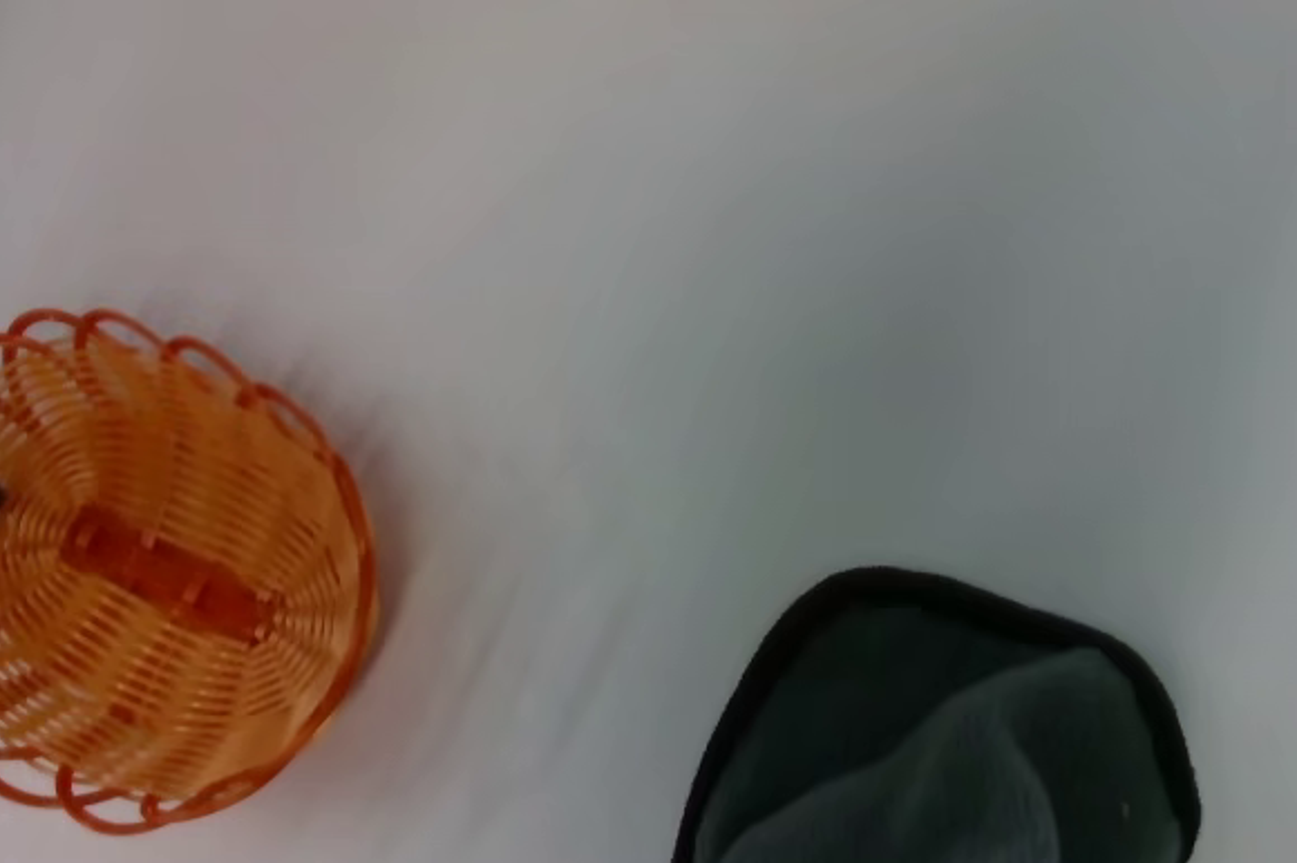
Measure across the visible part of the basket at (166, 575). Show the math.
Physical size ≈ 13.0 cm
Edges: (165, 343), (165, 823)
Apparent size = 823 - 343 = 480 px
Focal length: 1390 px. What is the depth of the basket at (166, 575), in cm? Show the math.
Distance = focal length × physical size / apparent size = 1390 × 13.0 / 480 = 37.6 cm
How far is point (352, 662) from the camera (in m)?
0.368
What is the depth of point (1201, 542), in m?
0.341
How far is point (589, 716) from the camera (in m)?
0.361
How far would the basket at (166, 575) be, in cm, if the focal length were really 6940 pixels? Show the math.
Distance = focal length × physical size / apparent size = 6940 × 13.0 / 480 = 188.0 cm
